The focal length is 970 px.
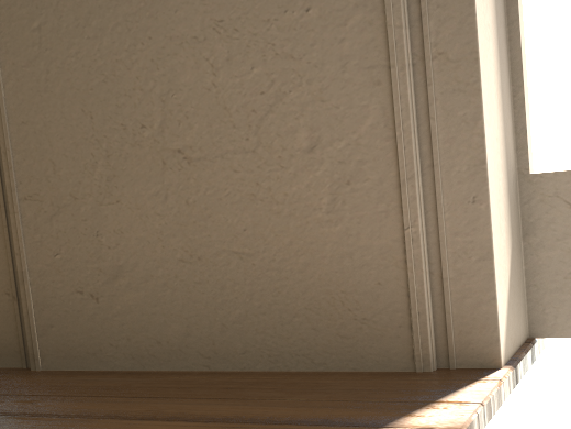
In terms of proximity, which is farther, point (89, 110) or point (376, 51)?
point (89, 110)

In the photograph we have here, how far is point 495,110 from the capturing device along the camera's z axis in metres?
6.34

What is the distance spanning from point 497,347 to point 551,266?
100cm

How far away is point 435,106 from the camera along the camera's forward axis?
612 cm

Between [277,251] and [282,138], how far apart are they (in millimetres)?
749

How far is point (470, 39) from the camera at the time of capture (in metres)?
6.00

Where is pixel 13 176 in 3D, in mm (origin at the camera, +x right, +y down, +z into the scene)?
(-2068, -292, 7321)

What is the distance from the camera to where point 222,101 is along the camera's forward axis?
658 cm

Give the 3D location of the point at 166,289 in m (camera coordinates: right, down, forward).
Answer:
(-0.85, 0.54, 6.90)

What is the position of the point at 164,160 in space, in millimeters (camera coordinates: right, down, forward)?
(-848, -379, 6804)

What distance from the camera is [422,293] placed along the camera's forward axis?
20.2 feet

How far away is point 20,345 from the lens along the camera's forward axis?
7.58 m

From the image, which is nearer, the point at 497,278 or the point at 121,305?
the point at 497,278

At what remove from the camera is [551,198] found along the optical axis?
6789 millimetres

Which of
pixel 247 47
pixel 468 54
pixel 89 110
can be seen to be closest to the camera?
pixel 468 54

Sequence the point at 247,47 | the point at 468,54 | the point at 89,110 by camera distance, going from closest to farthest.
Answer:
the point at 468,54 → the point at 247,47 → the point at 89,110

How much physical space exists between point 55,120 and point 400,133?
2.61m

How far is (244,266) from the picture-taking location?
6.64 meters

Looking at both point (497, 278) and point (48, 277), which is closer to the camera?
point (497, 278)

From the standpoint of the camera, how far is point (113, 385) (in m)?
6.64

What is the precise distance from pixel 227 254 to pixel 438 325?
1.50 metres

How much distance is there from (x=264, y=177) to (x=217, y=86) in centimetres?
69

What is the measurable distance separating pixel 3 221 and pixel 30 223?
0.32m
